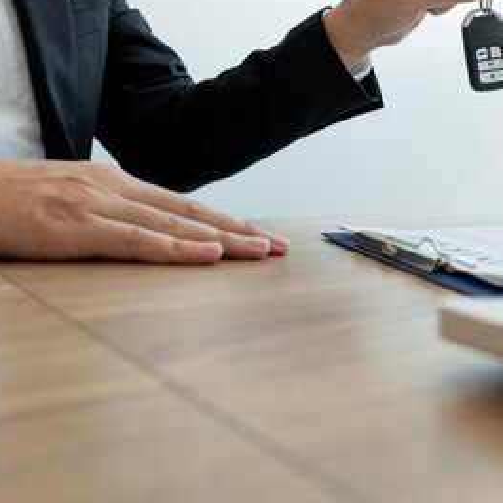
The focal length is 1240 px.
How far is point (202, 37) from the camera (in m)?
1.516
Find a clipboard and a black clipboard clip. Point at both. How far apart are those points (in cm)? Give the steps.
Clipboard: pixel (471, 285), depth ≈ 67.3 cm
Black clipboard clip: pixel (410, 251), depth ≈ 73.8 cm
Difference in the image plane ≈ 3.4 cm
Depth difference = 73.8 - 67.3 = 6.5 cm
Distance = sqrt(difference in the image plane^2 + depth difference^2) = sqrt(3.4^2 + 6.5^2) = 7.3 cm
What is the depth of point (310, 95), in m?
1.036
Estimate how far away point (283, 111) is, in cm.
105.8
